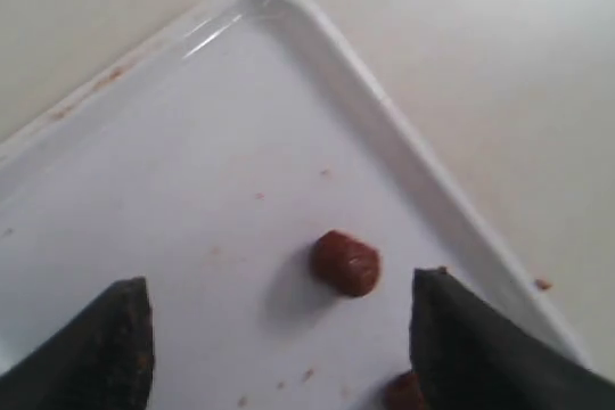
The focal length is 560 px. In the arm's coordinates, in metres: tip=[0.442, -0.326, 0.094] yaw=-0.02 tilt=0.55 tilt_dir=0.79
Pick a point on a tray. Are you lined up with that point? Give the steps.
Tray: pixel (242, 137)
Spot straight below the gripper: (168, 254)
Gap right in the image ≈ 0.031 m
Gap up in the image ≈ 0.048 m
Image right, in the arm's axes = (cos(yaw), sin(yaw)) = (cos(-0.02), sin(-0.02)) = (1.000, -0.020)
Image up, in the arm's axes = (-sin(yaw), cos(yaw)) = (0.020, 1.000)
Move = gap right × image right + gap up × image up = 0.031 × (1.000, -0.020) + 0.048 × (0.020, 1.000) = (0.032, 0.047) m
Target = tip + move = (0.442, -0.326) + (0.032, 0.047) = (0.474, -0.279) m
Distance to move = √(0.032² + 0.047²) = 0.057 m
Lined up (within 0.02 m)? 0.057 ≥ 0.02, so no
